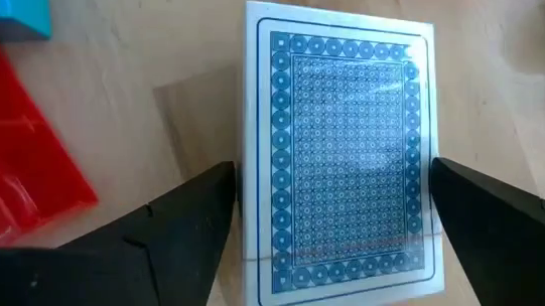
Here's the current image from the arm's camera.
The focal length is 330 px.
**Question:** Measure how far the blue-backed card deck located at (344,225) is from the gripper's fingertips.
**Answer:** The Euclidean distance from the gripper fingertips to the blue-backed card deck located at (344,225) is 2 cm.

